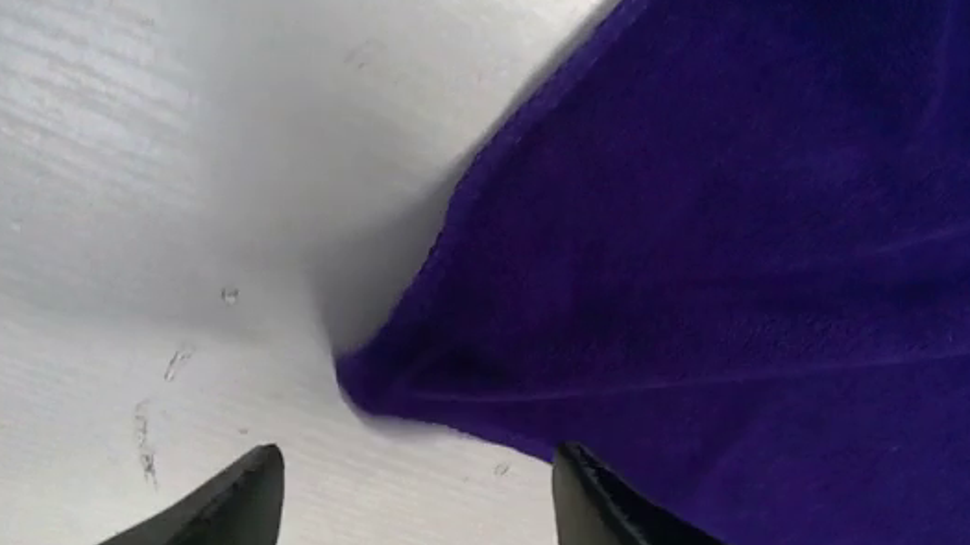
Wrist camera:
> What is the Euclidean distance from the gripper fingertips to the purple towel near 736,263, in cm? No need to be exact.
About 10 cm
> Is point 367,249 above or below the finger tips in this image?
Above
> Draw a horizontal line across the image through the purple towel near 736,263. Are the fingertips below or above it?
Below
